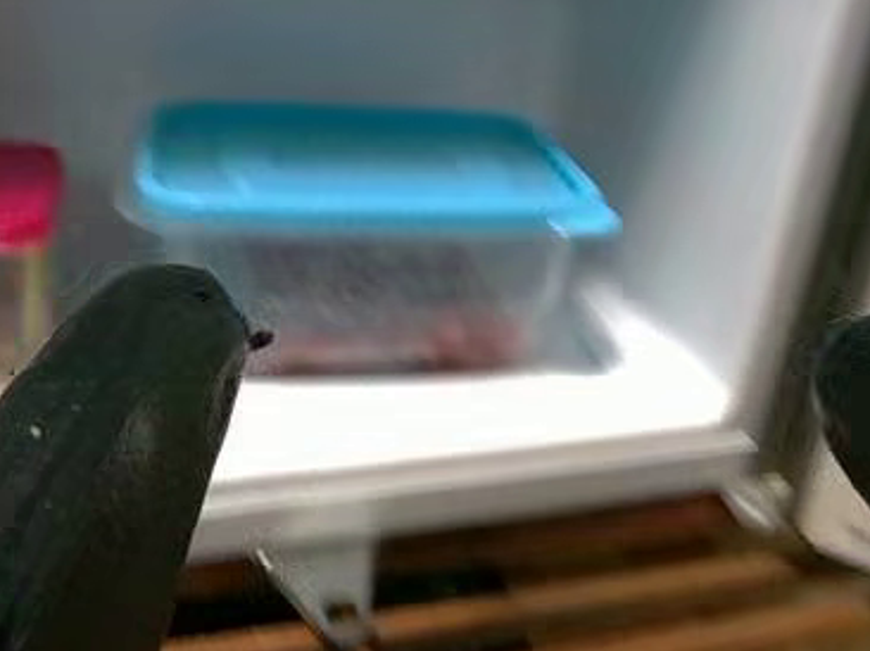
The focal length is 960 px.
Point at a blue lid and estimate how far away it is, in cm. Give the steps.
Pixel: (219, 165)
Edge pixels: (136, 163), (588, 177)
Size in pixels = √((588 - 136)² + (177 - 163)²) = 452 px
Physical size ≈ 18.8 cm
Depth = focal length · physical size / size in pixels = 960 · 18.8 / 452 = 39.9 cm
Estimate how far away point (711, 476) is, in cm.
40.8
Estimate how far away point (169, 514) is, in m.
0.078
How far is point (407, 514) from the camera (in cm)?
36.5
